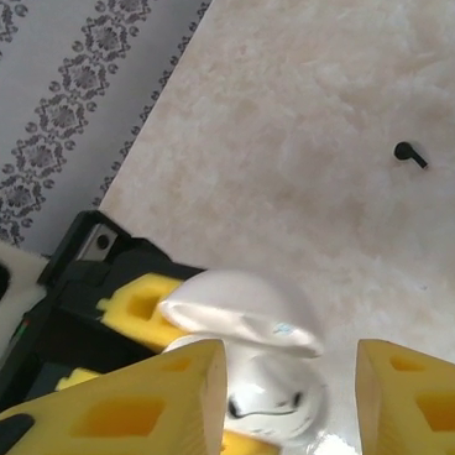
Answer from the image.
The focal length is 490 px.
[request] Across, is the lid at 240,304 bigger than 4 cm? Answer yes or no.
[reply] no
[request] Tell me the actual length of the lid at 240,304.
[reply] around 4.1 cm
[request] camera to the lid at 240,304 distance pls
[reply] around 12.3 cm
